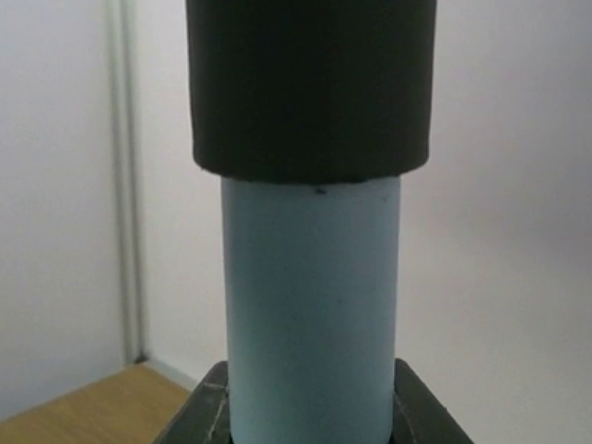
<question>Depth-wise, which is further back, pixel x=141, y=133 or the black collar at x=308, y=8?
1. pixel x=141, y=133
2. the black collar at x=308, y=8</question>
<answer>1.</answer>
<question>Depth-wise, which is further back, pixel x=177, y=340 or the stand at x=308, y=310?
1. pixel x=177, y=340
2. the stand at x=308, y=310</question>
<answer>1.</answer>
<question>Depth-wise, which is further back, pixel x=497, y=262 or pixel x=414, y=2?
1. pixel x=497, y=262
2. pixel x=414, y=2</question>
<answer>1.</answer>
